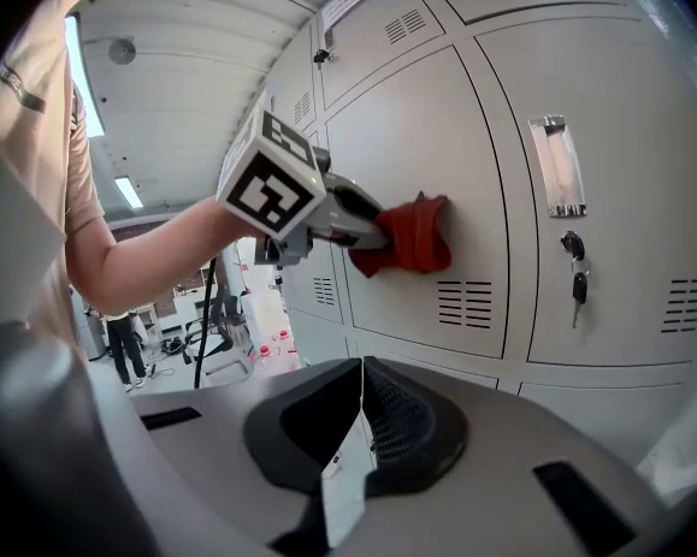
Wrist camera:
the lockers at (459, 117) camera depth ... 14.2 centimeters
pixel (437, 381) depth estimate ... 7.6 centimeters
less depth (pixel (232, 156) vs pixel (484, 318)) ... Pixel (232, 156)
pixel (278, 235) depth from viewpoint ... 15.4 centimeters
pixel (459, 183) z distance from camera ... 16.9 centimeters
